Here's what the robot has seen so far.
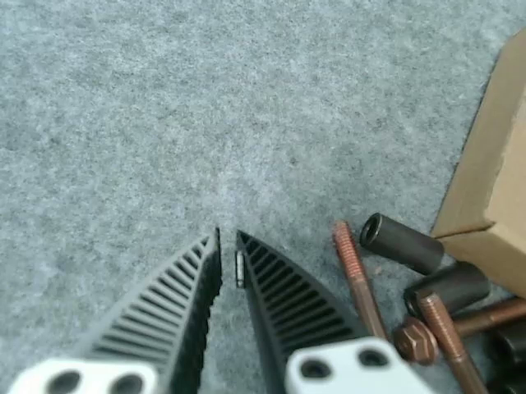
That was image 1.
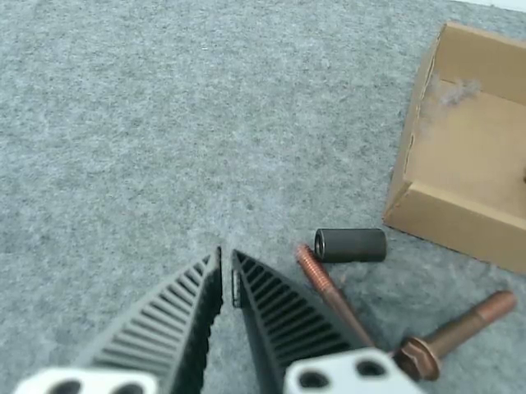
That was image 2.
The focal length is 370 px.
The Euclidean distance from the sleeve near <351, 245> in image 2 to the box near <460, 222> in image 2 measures 2.2 inches.
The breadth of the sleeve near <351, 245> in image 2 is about 0.7 inches.
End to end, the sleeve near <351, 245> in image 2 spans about 1.4 inches.
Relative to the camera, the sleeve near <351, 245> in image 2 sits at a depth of 7.4 inches.
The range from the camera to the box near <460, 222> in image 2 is 7.4 inches.
